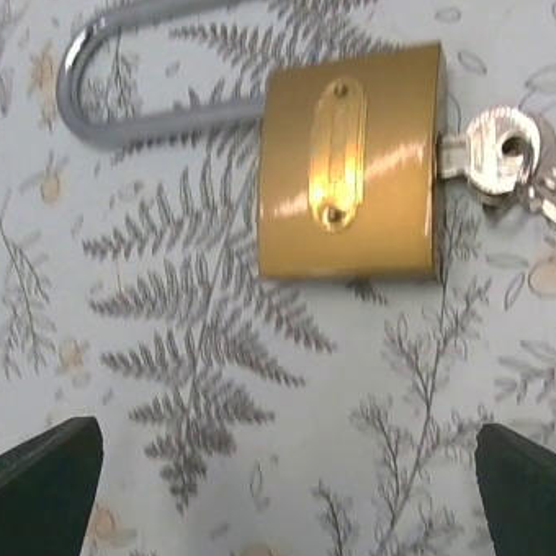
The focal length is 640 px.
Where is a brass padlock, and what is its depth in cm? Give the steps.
Position in the image: (350, 198)
Edge pixels: (348, 275), (354, 59)
Size in pixels = sqrt((354 - 348)**2 + (275 - 59)**2) = 216 px
True size ~ 5.4 cm
Distance = focal length * true size / size in pixels = 640 * 5.4 / 216 = 16.0 cm
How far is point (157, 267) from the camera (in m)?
0.194
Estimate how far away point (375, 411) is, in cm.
16.4
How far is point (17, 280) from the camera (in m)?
0.217
